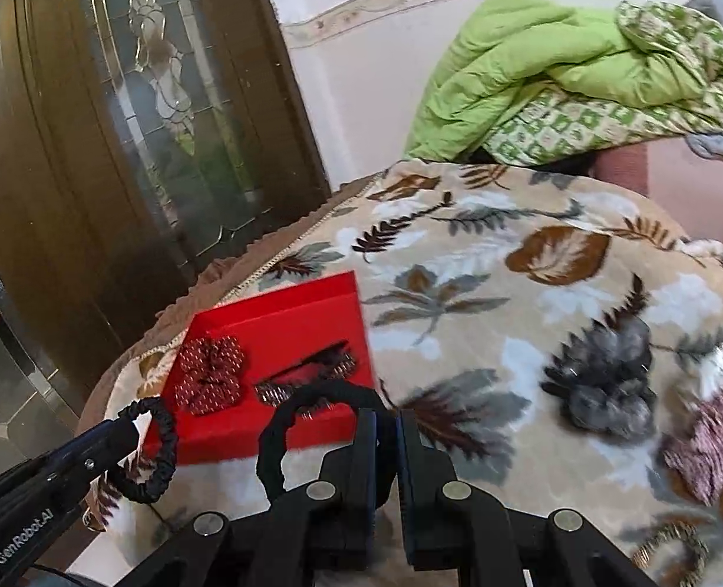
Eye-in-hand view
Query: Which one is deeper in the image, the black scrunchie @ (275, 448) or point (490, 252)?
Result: Point (490, 252)
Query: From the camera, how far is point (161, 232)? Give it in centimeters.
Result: 83.5 cm
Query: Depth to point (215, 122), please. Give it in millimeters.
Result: 888 mm
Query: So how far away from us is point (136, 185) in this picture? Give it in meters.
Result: 0.750 m
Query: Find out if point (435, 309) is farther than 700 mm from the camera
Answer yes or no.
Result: No
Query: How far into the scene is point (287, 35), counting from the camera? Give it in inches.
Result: 37.1 in
